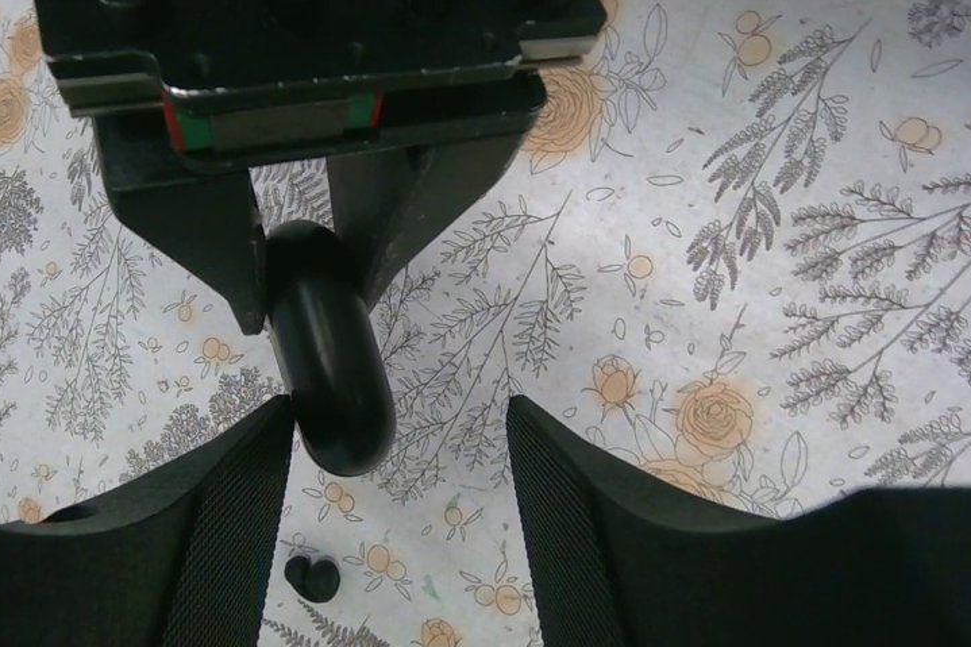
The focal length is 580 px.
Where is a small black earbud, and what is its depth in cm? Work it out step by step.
Location: (315, 578)
Edges: (285, 574), (339, 584)
Size in the image = √((339 - 285)² + (584 - 574)²) = 55 px
True size ≈ 2.7 cm
Distance from the camera = focal length × true size / size in the image = 580 × 2.7 / 55 = 28.5 cm
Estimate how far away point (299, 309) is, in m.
0.135
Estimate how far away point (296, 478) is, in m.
0.282
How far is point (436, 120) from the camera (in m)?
0.091
